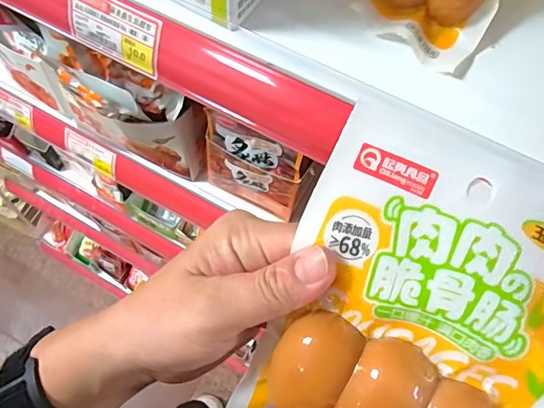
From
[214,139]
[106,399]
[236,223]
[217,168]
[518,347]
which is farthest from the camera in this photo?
[217,168]

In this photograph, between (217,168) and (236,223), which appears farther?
(217,168)

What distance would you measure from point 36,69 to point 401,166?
1.456 ft

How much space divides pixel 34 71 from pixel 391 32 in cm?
38.0

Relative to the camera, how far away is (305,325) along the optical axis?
0.189 m

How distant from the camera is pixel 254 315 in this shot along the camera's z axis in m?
0.186

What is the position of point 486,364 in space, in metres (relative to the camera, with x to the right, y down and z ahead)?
(0.079, 0.061, 0.177)

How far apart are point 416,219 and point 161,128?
308 millimetres

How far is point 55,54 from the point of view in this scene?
1.432 feet

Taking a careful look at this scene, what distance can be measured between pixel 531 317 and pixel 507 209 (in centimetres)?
4.0

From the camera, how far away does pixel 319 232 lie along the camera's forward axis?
186mm

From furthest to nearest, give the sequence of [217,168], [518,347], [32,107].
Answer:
[32,107], [217,168], [518,347]

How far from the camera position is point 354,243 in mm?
183

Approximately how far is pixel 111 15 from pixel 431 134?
0.224 m

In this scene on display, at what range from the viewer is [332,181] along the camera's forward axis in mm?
185

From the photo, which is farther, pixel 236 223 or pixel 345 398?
pixel 236 223

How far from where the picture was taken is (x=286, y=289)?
0.183m

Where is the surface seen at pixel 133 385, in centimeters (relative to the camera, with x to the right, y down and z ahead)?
(-7.3, 9.6, 22.9)

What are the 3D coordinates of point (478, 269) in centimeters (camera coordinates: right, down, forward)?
(7.5, 2.5, 17.7)

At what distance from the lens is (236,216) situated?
207 millimetres

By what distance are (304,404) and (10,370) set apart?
0.521ft

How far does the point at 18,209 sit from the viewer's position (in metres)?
1.197

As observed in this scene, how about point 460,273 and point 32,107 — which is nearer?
point 460,273
